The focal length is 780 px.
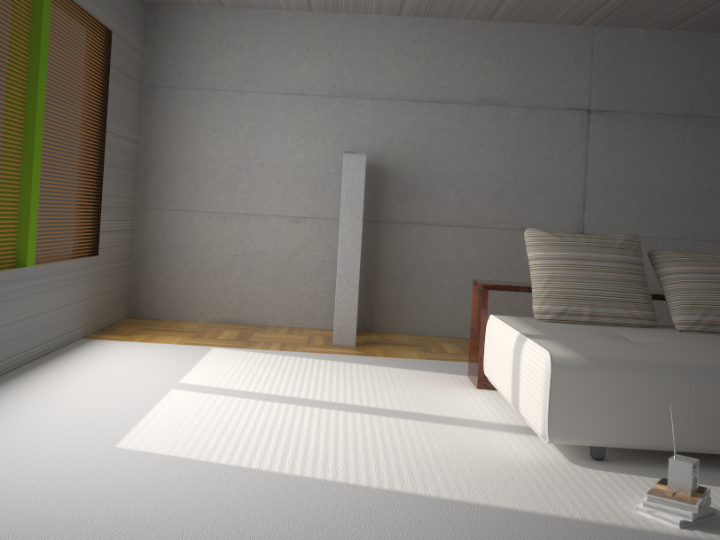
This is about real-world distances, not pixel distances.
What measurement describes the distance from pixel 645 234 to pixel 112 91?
524 centimetres

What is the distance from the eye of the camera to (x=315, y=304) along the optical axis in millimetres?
7804

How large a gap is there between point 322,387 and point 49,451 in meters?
2.04

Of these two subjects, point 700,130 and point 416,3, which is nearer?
point 416,3

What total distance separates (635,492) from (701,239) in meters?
4.99

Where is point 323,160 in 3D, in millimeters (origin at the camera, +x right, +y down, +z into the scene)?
(-365, -1082, 7709)

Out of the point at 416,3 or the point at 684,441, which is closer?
the point at 684,441

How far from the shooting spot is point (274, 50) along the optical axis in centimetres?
762

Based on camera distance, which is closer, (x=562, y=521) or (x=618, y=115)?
(x=562, y=521)

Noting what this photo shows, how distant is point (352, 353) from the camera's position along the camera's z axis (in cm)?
654

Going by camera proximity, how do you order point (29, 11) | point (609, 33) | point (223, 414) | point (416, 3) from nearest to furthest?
point (223, 414) → point (29, 11) → point (416, 3) → point (609, 33)

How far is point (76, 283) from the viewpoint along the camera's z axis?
615 cm

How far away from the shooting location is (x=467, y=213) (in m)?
7.78

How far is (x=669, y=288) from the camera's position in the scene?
206 inches

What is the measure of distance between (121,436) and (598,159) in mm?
5622

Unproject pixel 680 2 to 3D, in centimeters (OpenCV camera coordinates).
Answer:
(277, -232, 674)

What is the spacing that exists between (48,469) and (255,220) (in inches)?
183

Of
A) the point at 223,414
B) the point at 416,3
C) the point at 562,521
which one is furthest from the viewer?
the point at 416,3

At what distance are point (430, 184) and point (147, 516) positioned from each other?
5381 millimetres

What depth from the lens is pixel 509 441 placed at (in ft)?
13.8

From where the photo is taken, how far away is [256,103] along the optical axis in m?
7.65

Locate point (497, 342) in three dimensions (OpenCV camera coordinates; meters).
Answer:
(0.85, 0.45, 4.97)

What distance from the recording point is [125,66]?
6.99 meters
